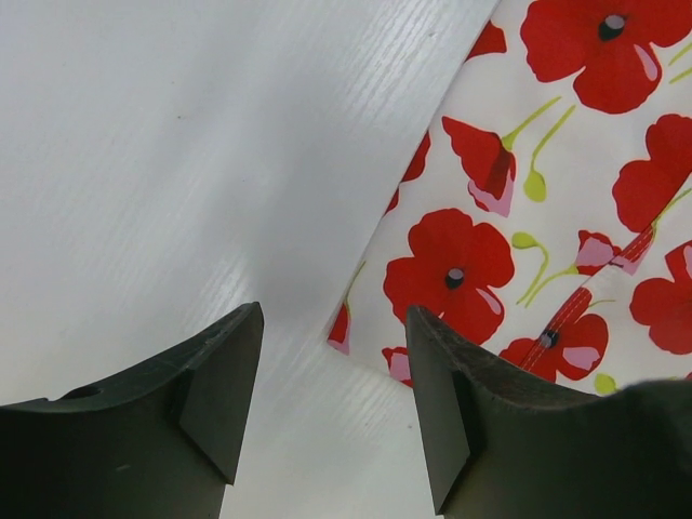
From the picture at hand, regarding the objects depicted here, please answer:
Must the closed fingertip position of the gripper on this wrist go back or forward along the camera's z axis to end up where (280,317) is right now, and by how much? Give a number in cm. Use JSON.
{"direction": "forward", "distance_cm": 4.9}

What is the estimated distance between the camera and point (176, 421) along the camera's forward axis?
0.077 m

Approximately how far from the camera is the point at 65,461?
0.052 metres

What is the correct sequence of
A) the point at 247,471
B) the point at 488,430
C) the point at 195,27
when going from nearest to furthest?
the point at 488,430 < the point at 195,27 < the point at 247,471

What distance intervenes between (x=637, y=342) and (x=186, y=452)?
0.216 meters

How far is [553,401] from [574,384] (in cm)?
17.3

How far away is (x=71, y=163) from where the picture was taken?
17.9 cm

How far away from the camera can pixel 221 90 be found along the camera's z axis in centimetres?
17.7

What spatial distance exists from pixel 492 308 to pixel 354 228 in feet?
0.255

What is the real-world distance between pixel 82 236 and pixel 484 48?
19.3cm

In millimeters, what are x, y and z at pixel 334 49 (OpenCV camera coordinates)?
(-6, -91, 177)

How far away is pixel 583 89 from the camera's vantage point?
0.601ft

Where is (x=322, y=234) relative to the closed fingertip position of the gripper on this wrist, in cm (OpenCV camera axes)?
(-0.6, -3.0, 4.3)

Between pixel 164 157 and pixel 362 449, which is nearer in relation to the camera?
pixel 164 157

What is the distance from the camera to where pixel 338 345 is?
204mm

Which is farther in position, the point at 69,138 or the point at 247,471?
the point at 247,471

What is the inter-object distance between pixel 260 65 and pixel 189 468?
155 mm

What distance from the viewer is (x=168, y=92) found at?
0.176m

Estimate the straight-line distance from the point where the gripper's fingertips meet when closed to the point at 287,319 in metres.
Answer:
0.056

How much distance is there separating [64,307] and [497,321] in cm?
20.3

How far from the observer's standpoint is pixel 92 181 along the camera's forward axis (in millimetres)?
181

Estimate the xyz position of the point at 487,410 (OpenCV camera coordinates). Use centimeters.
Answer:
(2.1, 2.2, 6.4)

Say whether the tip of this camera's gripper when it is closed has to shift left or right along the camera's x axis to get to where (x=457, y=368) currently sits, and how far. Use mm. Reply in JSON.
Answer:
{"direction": "right", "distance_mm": 28}

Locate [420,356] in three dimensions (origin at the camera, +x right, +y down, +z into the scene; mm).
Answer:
(20, 26, 121)

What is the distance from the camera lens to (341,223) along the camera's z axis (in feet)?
0.629

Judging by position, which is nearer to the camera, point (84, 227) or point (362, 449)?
point (84, 227)

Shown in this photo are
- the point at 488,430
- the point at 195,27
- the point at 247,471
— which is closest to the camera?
the point at 488,430
